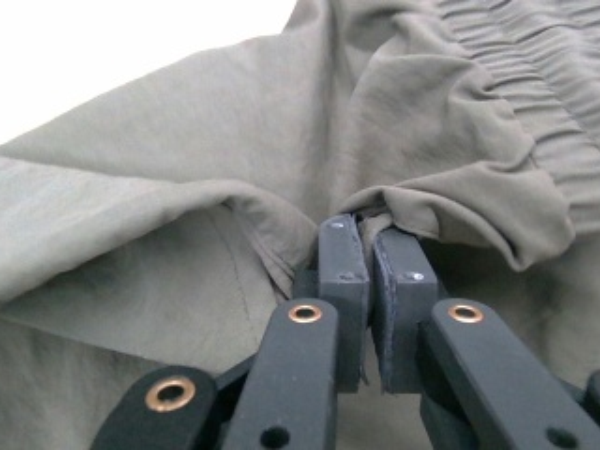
The range from the camera to point (x=272, y=259) is fourteen centimetres.
Of point (x=254, y=317) and point (x=375, y=239), the lower depth value goes to point (x=375, y=239).
In camera coordinates, point (x=565, y=240) has a depth of nine centimetres.
The depth of point (x=460, y=420) is six centimetres.
The vector from point (x=115, y=59) to point (x=375, y=239) has a length of twenty-one centimetres.
The camera depth at point (x=576, y=102) is twelve centimetres.
